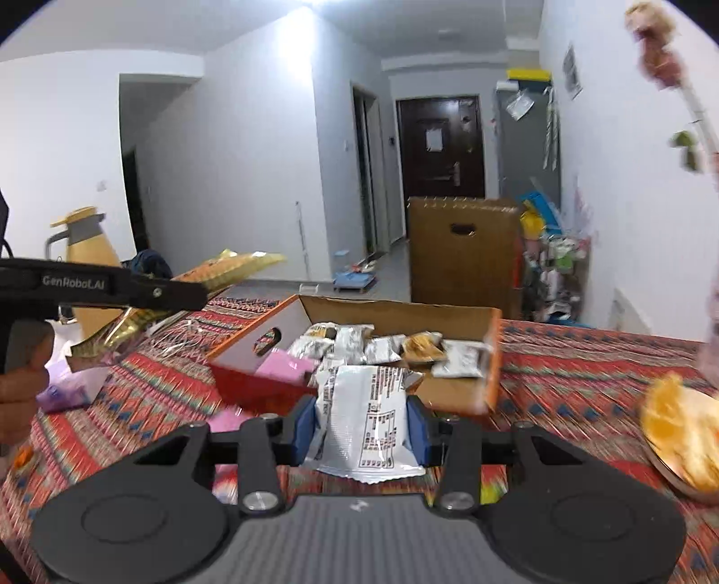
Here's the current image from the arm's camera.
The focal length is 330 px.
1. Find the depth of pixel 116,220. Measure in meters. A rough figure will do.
2.14
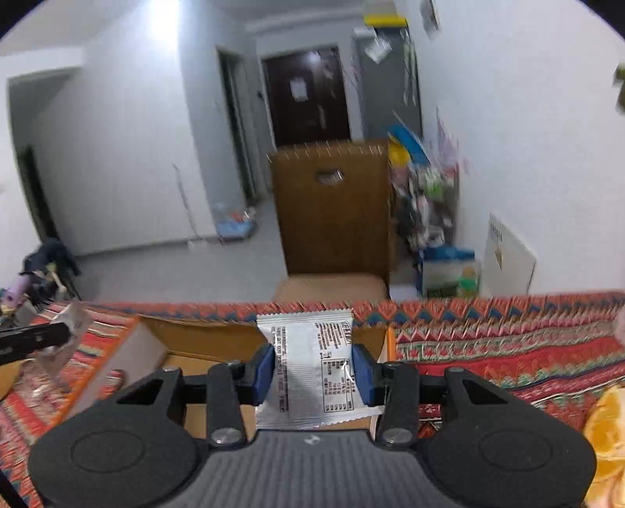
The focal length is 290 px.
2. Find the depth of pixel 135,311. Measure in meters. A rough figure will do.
0.49
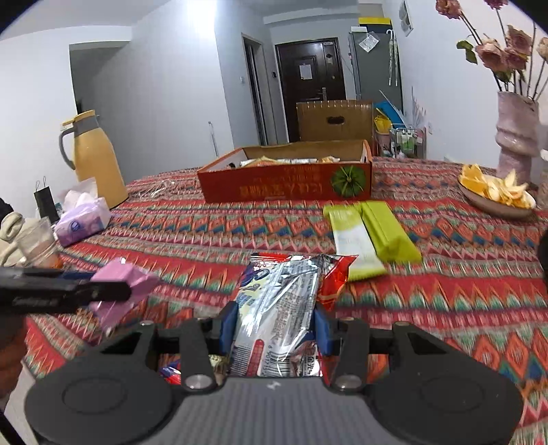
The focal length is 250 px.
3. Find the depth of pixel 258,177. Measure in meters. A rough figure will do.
0.44
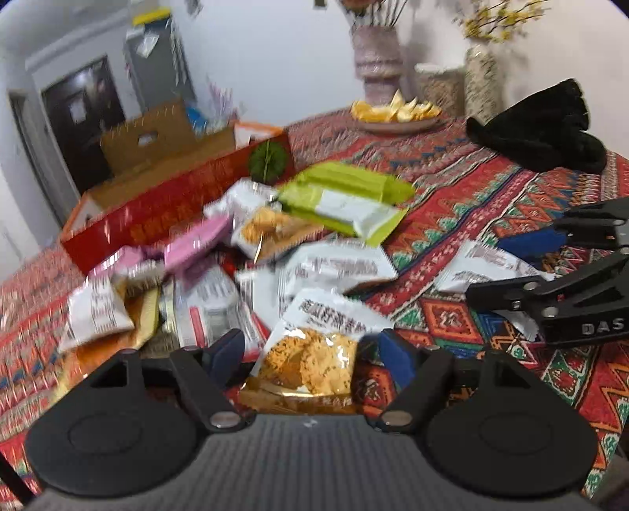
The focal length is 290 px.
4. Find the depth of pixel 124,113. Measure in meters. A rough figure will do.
3.32
